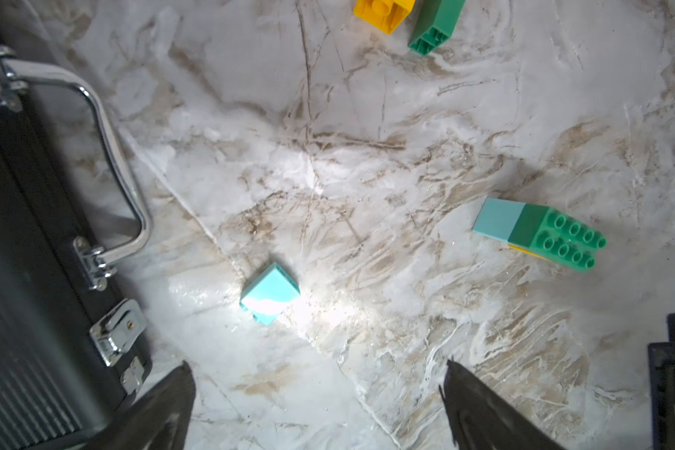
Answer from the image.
The lateral shift required before the jaws line up with the chrome handle at pixel (118, 163) is 14 cm left.
The light blue brick at pixel (270, 291) is located 12 cm from the end effector's fingertips.
Depth-wise, along the approach, the chrome handle at pixel (118, 163) lies in front of the fingers by 12 cm.
To line the gripper up with the chrome handle at pixel (118, 163) in its own frame, it must move 5 cm up.
